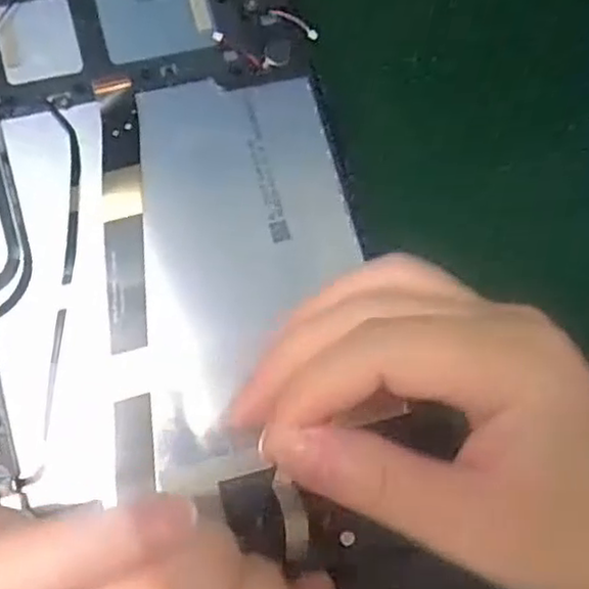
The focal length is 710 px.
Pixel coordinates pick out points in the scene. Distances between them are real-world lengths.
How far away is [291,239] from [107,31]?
105 millimetres

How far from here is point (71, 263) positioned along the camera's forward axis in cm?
24.2

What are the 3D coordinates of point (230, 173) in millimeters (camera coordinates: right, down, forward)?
(-24, -44, 263)

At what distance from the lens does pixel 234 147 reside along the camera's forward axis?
26.4 centimetres

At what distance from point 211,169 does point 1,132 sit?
3.01 inches

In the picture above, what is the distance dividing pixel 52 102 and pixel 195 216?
66 millimetres

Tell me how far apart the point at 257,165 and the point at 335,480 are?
0.127 metres

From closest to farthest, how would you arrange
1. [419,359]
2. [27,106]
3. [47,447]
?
1. [419,359]
2. [47,447]
3. [27,106]

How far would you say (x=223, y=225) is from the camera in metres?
0.259

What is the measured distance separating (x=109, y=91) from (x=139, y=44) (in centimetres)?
2.4

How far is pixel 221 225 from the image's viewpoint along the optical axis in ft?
0.849

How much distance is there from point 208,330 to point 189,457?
0.146 feet

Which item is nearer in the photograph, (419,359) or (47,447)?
(419,359)

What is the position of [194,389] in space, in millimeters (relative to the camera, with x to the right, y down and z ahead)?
(-34, 33, 242)

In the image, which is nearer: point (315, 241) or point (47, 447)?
point (47, 447)

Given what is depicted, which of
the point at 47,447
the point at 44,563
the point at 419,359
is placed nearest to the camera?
the point at 44,563

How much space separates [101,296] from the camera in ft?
0.792

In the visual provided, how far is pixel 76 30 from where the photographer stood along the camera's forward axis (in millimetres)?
263

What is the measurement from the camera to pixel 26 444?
0.227m

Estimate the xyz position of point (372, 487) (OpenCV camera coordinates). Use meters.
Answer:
(0.020, 0.049, 0.181)

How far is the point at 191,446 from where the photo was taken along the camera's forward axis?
238mm

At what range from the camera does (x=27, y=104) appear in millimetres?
253

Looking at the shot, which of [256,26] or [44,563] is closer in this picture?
[44,563]
